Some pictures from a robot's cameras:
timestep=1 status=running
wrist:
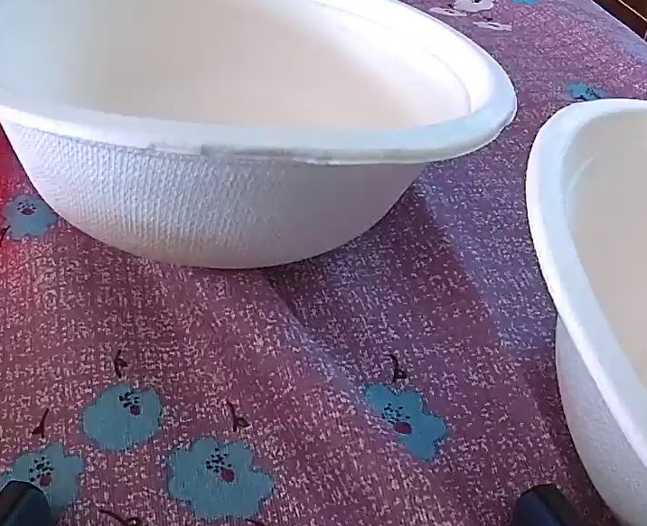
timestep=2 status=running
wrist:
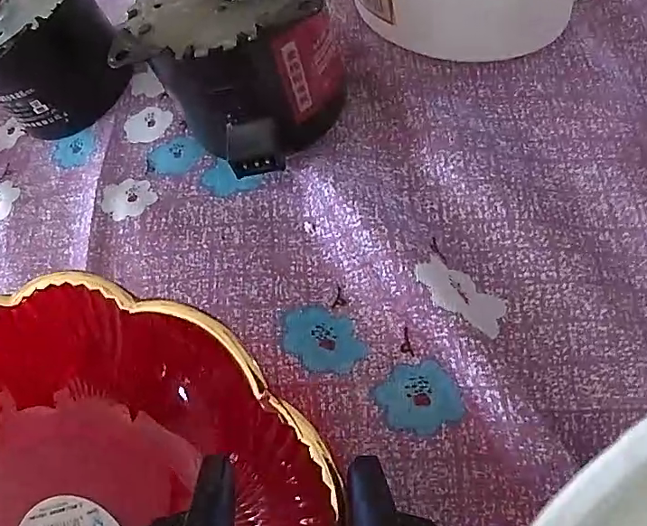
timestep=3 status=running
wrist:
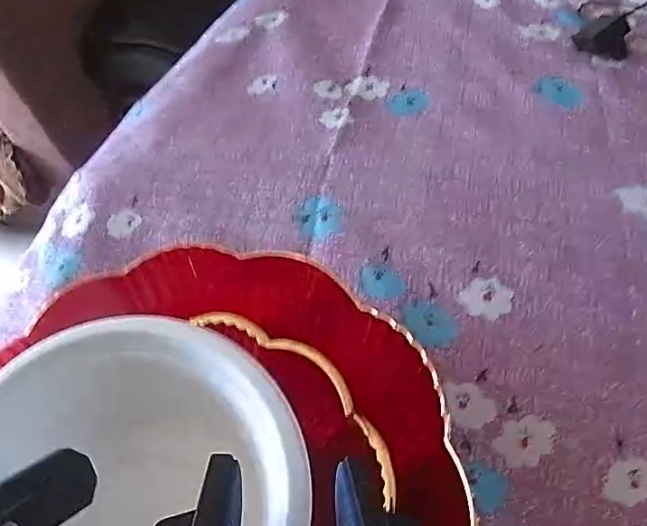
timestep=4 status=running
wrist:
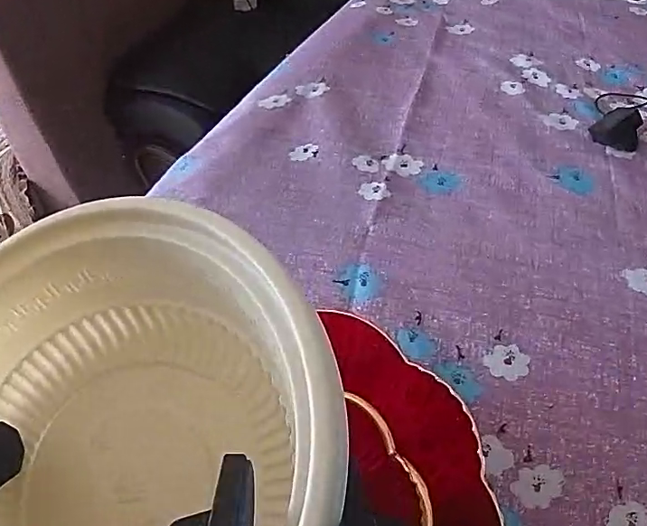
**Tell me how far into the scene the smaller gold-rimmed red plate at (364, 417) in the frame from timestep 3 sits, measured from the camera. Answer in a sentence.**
From the look of it, the smaller gold-rimmed red plate at (364, 417) in the frame from timestep 3 is 166 millimeters from the camera.

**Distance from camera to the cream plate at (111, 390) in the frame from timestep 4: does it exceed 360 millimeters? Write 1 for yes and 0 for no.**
0

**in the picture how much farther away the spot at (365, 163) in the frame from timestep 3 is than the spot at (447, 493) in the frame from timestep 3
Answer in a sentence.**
Relative to the camera, the spot at (365, 163) in the frame from timestep 3 is deeper than the spot at (447, 493) in the frame from timestep 3 by 142 millimeters.

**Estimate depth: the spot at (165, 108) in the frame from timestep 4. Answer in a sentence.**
The spot at (165, 108) in the frame from timestep 4 is at a depth of 1230 millimeters.

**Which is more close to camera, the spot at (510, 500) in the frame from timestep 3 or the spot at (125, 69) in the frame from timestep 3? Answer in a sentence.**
From the camera's viewpoint, the closer of the spot at (510, 500) in the frame from timestep 3 and the spot at (125, 69) in the frame from timestep 3 is the spot at (510, 500) in the frame from timestep 3.

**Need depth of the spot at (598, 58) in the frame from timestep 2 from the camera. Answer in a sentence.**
The spot at (598, 58) in the frame from timestep 2 sits 178 millimeters from the camera.

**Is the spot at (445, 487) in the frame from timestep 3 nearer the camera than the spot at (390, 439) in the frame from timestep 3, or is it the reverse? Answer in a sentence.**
Of the spot at (445, 487) in the frame from timestep 3 and the spot at (390, 439) in the frame from timestep 3, the shallower in depth is the spot at (445, 487) in the frame from timestep 3.

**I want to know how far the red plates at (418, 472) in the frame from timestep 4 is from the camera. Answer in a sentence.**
The picture puts the red plates at (418, 472) in the frame from timestep 4 at a depth of 181 millimeters.

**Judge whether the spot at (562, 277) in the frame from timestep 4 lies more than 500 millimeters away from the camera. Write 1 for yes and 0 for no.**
0

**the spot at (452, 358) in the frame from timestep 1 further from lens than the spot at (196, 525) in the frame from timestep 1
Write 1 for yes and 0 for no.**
1

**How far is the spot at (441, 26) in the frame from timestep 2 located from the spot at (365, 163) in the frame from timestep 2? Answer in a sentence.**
The segment joining the spot at (441, 26) in the frame from timestep 2 and the spot at (365, 163) in the frame from timestep 2 has a length of 56 millimeters.

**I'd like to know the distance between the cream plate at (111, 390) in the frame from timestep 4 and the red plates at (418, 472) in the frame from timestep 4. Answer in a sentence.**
Taking depth into account, the cream plate at (111, 390) in the frame from timestep 4 and the red plates at (418, 472) in the frame from timestep 4 are 108 millimeters apart.

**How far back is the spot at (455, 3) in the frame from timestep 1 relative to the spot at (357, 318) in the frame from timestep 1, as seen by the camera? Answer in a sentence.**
The distance from the camera to the spot at (455, 3) in the frame from timestep 1 exceeds that to the spot at (357, 318) in the frame from timestep 1 by 156 millimeters.

